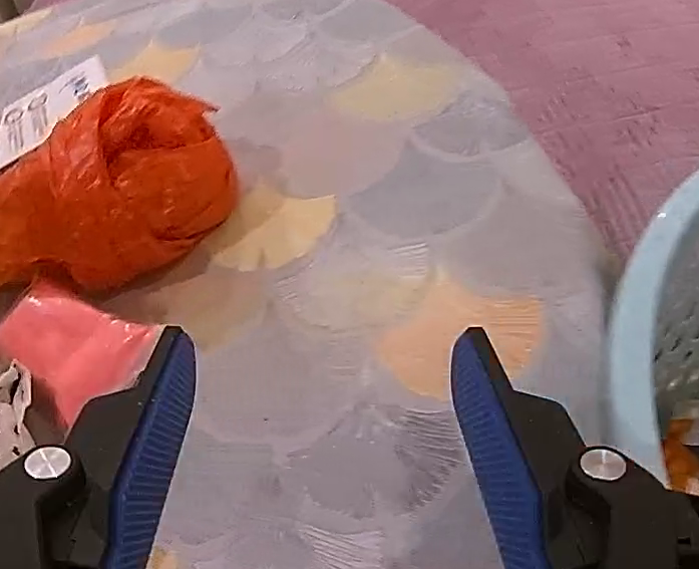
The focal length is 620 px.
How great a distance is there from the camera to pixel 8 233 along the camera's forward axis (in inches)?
8.50

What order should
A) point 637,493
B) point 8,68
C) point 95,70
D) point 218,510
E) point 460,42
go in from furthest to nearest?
point 460,42 > point 8,68 > point 95,70 > point 218,510 > point 637,493

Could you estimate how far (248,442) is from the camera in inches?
7.71

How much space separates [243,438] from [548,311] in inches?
4.32

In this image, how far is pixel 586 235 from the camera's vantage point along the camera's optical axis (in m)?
0.222

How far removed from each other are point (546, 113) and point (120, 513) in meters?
0.534

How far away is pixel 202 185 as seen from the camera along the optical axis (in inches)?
8.88

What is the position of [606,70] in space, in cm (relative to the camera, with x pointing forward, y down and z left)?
(55.4, -20.5, -25.9)

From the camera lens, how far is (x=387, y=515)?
17.6cm

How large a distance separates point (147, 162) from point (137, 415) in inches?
5.73

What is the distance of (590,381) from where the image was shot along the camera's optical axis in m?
0.189

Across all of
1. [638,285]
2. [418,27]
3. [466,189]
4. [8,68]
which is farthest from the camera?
[8,68]

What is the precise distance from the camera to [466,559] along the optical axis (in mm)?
165

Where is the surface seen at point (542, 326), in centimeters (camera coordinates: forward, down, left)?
(20.2, 1.5, -6.5)

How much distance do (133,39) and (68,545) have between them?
34.9 cm

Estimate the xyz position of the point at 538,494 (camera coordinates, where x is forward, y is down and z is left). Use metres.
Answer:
(0.079, 0.029, -0.026)

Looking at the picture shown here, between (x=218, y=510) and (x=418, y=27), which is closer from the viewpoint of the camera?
(x=218, y=510)

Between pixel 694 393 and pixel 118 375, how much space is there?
13.70 inches

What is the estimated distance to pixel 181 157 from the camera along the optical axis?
22.0 centimetres

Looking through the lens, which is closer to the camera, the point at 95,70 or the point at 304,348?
the point at 304,348

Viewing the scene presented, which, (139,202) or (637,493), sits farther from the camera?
(139,202)

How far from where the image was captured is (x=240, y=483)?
0.616ft
